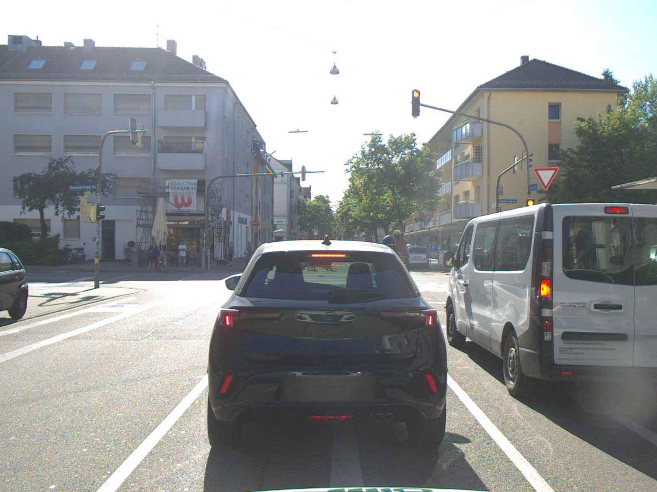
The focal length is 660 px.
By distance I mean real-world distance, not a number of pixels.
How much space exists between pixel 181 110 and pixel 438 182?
30.4 m

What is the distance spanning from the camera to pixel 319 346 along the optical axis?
4.46m

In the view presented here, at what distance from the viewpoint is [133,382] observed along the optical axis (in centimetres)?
743

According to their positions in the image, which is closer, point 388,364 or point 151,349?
point 388,364

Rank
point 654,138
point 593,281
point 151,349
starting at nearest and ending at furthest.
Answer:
point 593,281 → point 151,349 → point 654,138

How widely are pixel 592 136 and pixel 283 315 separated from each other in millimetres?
39822

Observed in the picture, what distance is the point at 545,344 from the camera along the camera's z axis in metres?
6.25

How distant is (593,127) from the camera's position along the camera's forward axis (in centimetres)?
4092

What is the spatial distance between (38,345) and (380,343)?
7.66m

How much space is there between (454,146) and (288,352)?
184 feet

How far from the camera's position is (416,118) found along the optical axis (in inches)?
871

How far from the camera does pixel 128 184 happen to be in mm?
47186

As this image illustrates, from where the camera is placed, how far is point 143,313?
49.0ft

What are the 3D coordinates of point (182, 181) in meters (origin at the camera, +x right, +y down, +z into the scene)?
(-9.73, -4.15, 44.53)

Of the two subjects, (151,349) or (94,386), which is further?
(151,349)

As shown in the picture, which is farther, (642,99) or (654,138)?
(642,99)

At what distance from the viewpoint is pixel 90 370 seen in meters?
8.26

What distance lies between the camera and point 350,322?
4473 millimetres

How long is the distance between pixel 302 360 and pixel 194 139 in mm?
44241

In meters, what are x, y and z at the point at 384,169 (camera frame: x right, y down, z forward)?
(4.67, -6.13, 55.21)

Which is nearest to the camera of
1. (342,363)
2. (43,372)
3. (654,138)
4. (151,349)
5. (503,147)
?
(342,363)

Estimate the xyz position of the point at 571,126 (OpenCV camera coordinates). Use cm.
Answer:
(1733, -811, 4676)

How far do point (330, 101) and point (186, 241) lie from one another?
1727cm
